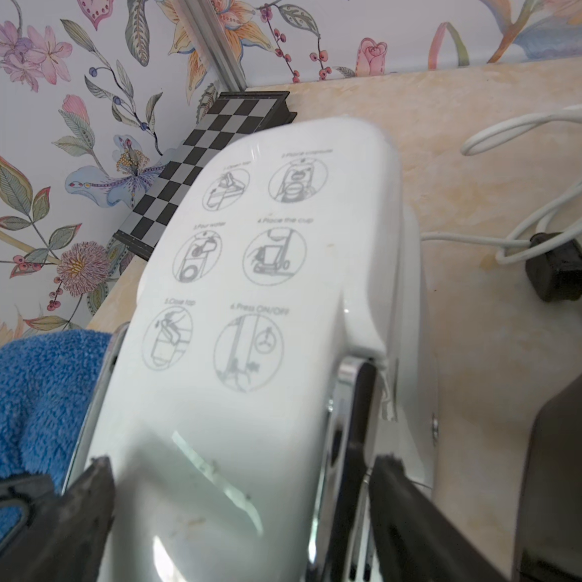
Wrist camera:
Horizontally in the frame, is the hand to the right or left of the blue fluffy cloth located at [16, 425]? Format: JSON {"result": "right"}
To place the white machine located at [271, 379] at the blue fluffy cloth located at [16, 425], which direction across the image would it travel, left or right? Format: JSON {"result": "left"}
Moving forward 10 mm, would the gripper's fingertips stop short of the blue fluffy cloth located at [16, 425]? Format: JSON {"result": true}
